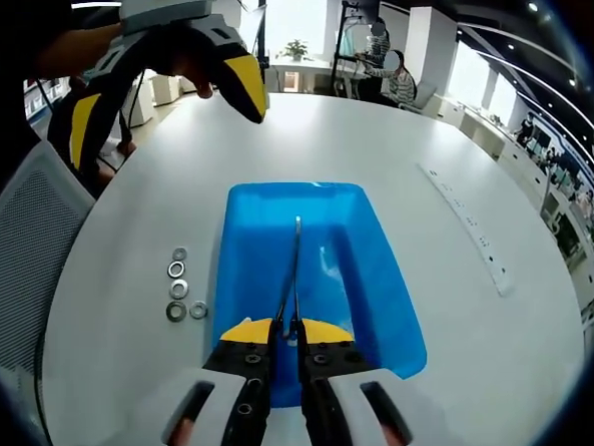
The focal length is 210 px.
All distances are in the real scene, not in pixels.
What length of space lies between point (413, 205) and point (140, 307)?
1.136 feet

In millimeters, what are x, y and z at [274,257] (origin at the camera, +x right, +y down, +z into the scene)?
(-20, 32, 194)

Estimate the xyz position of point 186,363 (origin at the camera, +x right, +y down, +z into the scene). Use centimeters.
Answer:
(-8.2, 10.7, 11.8)

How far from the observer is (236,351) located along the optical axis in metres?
0.070

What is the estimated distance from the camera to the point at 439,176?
34.2cm

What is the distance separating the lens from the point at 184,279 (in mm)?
168

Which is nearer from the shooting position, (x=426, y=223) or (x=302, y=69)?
(x=426, y=223)

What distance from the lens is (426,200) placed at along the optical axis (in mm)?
282

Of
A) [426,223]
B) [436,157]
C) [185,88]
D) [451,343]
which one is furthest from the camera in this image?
[185,88]

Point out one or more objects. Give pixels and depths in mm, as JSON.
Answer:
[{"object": "container", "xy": [318, 251], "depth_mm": 201}, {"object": "washers", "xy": [178, 286], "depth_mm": 162}]

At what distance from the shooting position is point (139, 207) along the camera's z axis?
0.223m

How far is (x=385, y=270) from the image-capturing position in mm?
146

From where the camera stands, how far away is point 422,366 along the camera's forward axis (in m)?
0.086

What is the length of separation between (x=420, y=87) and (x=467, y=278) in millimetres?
2395

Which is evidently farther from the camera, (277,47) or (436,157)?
(277,47)

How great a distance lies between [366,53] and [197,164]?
1.941 meters

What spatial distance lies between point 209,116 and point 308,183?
0.413 metres

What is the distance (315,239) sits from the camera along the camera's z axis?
21.1 centimetres
